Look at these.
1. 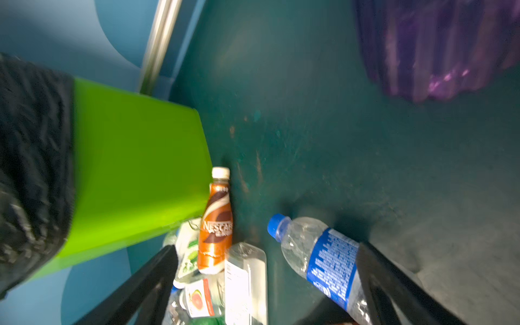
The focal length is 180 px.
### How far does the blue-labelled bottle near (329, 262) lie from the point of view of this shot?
About 17.7 cm

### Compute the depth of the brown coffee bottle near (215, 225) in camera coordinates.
About 30.8 cm

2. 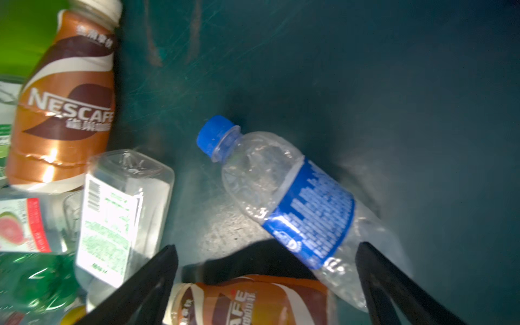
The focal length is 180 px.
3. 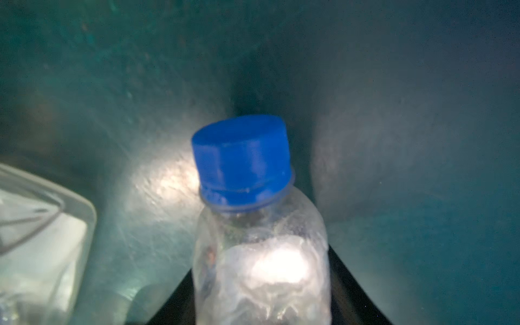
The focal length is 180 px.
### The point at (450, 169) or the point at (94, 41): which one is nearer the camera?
The point at (94, 41)

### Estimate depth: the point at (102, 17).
About 6.5 cm

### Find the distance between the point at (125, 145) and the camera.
About 8.4 cm

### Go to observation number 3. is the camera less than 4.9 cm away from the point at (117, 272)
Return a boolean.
False

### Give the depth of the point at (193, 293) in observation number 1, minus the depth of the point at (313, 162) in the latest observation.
26.1 cm

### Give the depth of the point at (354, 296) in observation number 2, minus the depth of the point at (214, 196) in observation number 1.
-21.5 cm

